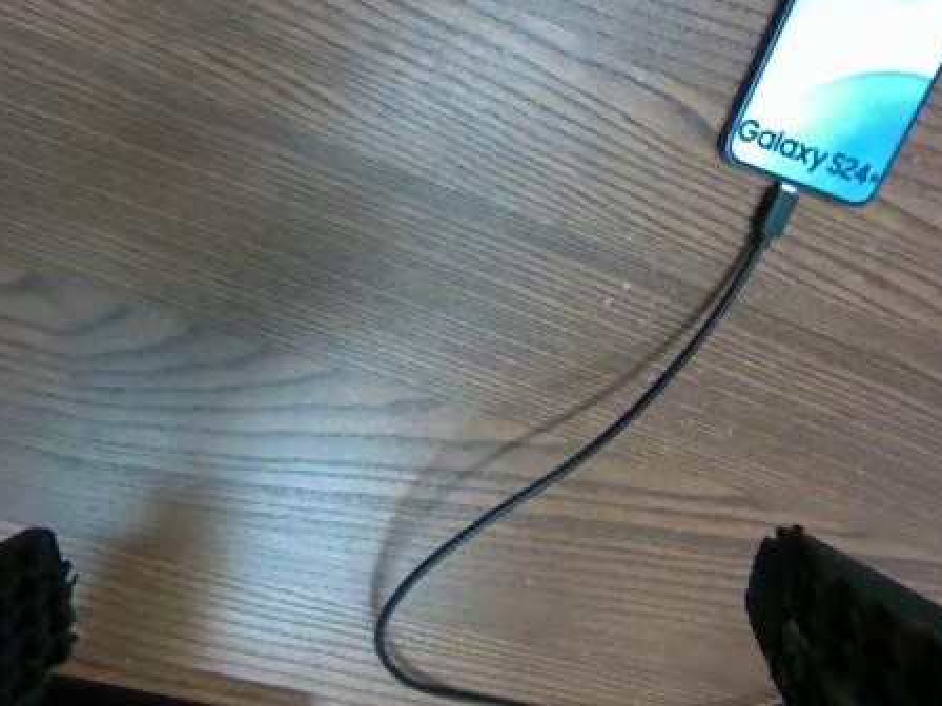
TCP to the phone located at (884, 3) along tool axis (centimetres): 22
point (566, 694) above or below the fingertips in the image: below
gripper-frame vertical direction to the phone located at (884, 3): up
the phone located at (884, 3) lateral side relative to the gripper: right
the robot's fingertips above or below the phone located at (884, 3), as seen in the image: below
